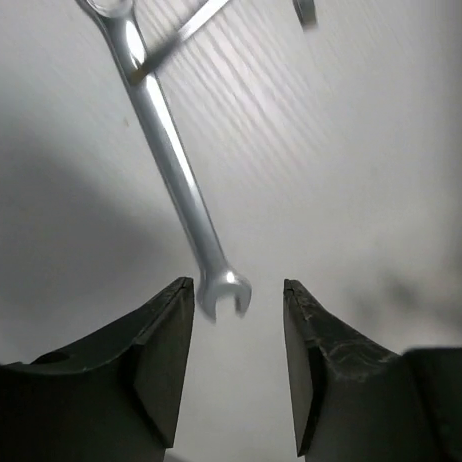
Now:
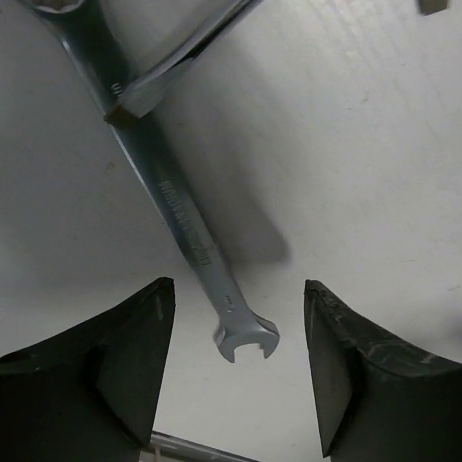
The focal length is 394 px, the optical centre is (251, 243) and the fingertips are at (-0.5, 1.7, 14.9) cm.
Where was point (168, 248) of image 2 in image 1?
[161, 194]
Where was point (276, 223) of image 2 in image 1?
[237, 173]
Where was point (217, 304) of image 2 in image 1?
[200, 254]
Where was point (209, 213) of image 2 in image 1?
[192, 165]
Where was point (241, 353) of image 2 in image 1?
[221, 308]
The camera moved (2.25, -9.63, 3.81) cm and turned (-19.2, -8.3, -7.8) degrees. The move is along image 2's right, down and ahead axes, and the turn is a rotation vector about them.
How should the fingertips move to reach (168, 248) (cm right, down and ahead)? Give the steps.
In image 1: (161, 194)
Lens distortion: small
Without the rotation = (161, 194) rotated by (19.2, 8.3, 7.8) degrees = (231, 42)
Shift in y = 42 − 248 = -206 px
Pixels from centre = 42 − 243 = -201 px
Depth = (focal length × move down − pixels from centre × move ahead) / shift = (394 × (-9.63) − (-201) × 3.81) / (-206) = (-3794.22 − (-765.81)) / (-206) = -3028.41 / (-206) = 14.7 cm
Right of the camera = (x − centre x) × depth / focal length = (168 − 251) × 14.7 / 394 = -3.1 cm
Down from the camera = (y − centre y) × depth / focal length = (248 − 243) × 14.7 / 394 = 0.2 cm
From the fingertips = (right, down, depth) − fingertips = (-3.1, 0.2, 14.7) − (-0.5, 1.7, 14.9) = (-2.6, -1.5, -0.2) cm
Between the fingers? maybe
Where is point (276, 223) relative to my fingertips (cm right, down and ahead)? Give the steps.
In image 1: (237, 173)
Lens distortion: small
Without the rotation = (237, 173) rotated by (19.2, 8.3, 7.8) degrees = (317, 24)
Shift in y = 24 − 223 = -199 px
Pixels from centre = 24 − 243 = -219 px
Depth = (focal length × move down − pixels from centre × move ahead) / shift = (394 × (-9.63) − (-219) × 3.81) / (-199) = (-3794.22 − (-834.39)) / (-199) = -2959.83 / (-199) = 14.9 cm
Right of the camera = (x − centre x) × depth / focal length = (276 − 251) × 14.9 / 394 = 0.9 cm
Down from the camera = (y − centre y) × depth / focal length = (223 − 243) × 14.9 / 394 = -0.8 cm
From the fingertips = (right, down, depth) − fingertips = (0.9, -0.8, 14.9) − (-0.5, 1.7, 14.9) = (1.4, -2.5, 0.0) cm
Between the fingers? no
